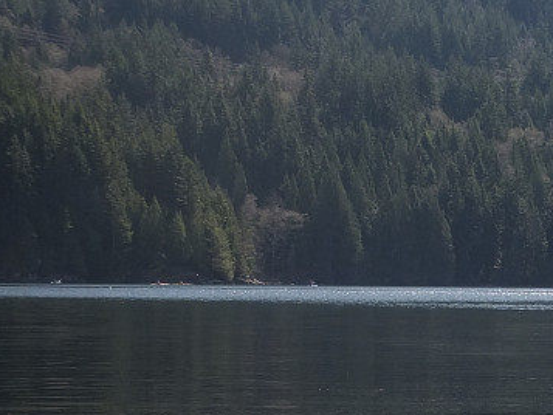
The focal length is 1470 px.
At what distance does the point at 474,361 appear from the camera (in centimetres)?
7418

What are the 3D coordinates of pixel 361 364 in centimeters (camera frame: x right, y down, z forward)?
(414, 767, 7129)

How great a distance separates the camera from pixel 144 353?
3035 inches

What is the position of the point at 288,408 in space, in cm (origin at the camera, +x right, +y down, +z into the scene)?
(41, 682, 4972)

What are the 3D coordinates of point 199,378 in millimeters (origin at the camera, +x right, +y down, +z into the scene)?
(-3272, 7229, 62010)

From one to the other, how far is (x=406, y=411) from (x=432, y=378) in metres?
13.9

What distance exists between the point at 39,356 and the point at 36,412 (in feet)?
86.1

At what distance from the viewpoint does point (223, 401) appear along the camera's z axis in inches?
2024

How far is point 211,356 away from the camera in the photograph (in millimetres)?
75766

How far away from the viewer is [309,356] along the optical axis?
3018 inches

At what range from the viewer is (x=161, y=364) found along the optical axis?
69462 millimetres

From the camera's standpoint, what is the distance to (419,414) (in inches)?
1902

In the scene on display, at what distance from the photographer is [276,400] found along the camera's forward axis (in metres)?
52.4

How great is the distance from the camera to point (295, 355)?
77963mm
